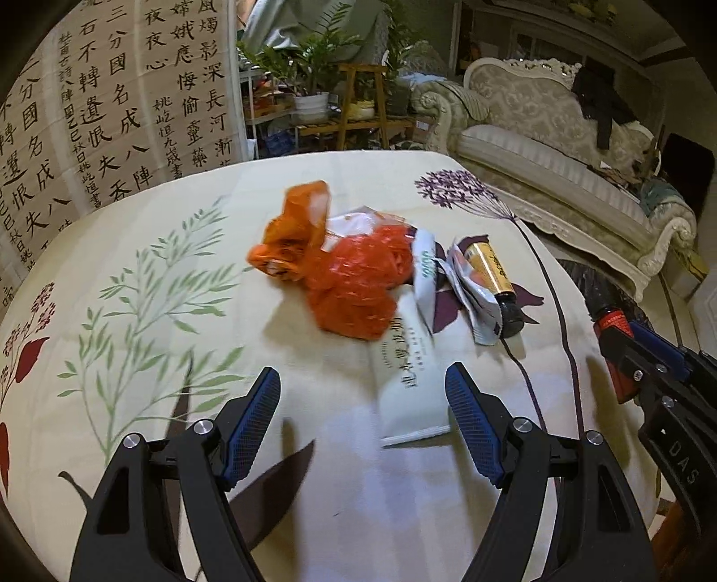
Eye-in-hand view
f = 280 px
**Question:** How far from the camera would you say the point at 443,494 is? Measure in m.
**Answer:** Depth: 0.099 m.

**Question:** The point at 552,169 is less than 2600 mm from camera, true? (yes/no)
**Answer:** Yes.

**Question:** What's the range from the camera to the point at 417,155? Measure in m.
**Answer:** It's about 0.362 m away.

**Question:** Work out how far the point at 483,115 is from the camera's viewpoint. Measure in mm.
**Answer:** Somewhere near 1405 mm.

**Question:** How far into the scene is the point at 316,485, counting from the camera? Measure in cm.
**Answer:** I'd say 10.2 cm.

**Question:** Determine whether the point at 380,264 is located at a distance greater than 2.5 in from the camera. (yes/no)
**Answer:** Yes.

